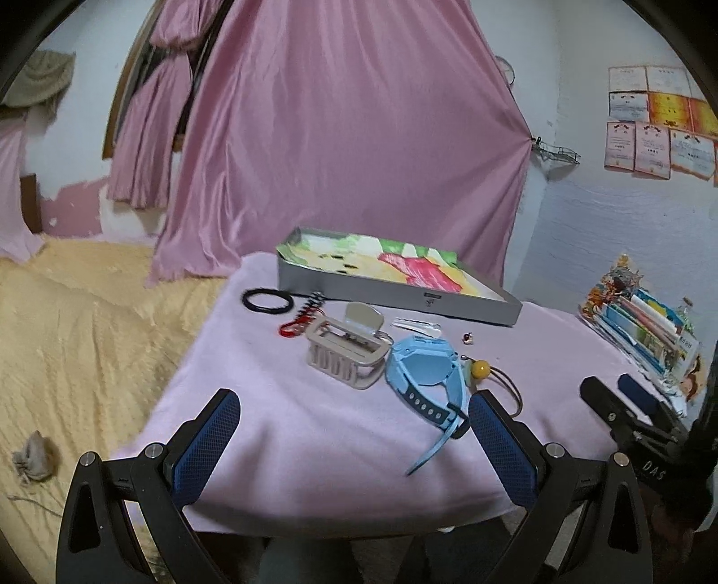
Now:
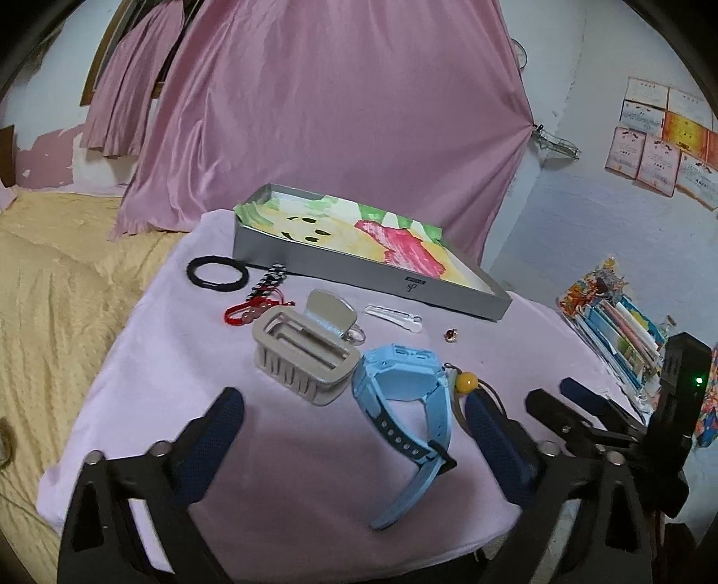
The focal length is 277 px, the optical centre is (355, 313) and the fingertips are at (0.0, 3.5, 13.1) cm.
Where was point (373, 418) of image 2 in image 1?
[403, 394]
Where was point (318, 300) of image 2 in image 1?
[353, 309]
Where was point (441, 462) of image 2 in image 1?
[460, 421]
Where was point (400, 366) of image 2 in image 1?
[420, 351]
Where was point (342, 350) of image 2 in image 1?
[375, 344]
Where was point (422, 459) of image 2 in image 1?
[444, 423]
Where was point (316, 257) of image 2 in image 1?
[347, 283]
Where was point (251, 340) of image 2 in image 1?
[304, 342]
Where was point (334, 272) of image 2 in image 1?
[363, 296]
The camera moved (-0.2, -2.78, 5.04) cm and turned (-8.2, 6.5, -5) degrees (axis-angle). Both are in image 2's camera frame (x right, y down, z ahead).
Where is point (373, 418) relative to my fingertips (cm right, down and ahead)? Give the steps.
Match in image 1: (403, 394)
Lens distortion: small
Corrected for the turn = (403, 394) rotated by (8.2, -6.5, 5) degrees = (365, 354)
Shift in y = 354 - 418 = -64 px
Pixels from centre = 354 - 313 = 41 px
Depth = (focal length * move down - pixels from centre * move ahead) / shift = (277 * (-2.78) - 41 * 5.04) / (-64) = (-770.06 - 206.64) / (-64) = -976.7 / (-64) = 15.3 cm
Right of the camera: about 1.1 cm
Down from the camera: about 6.2 cm
From the fingertips = (right, down, depth) - fingertips = (1.1, 6.2, 15.3) - (0.0, 3.5, 13.1) = (1.1, 2.7, 2.2) cm
Between the fingers? no
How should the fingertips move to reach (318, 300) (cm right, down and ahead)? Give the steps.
Match in image 1: (353, 309)
Lens distortion: small
Corrected for the turn = (353, 309) rotated by (8.2, -6.5, 5) degrees = (323, 267)
Shift in y = 267 - 300 = -33 px
Pixels from centre = 267 - 313 = -46 px
Depth = (focal length * move down - pixels from centre * move ahead) / shift = (277 * (-2.78) - (-46) * 5.04) / (-33) = (-770.06 - (-231.84)) / (-33) = -538.22 / (-33) = 16.3 cm
Right of the camera = (x - centre x) * depth / focal length = (318 - 355) * 16.3 / 277 = -2.2 cm
Down from the camera = (y - centre y) * depth / focal length = (300 - 313) * 16.3 / 277 = -0.8 cm
From the fingertips = (right, down, depth) - fingertips = (-2.2, -0.8, 16.3) - (0.0, 3.5, 13.1) = (-2.2, -4.3, 3.2) cm
Between the fingers? no
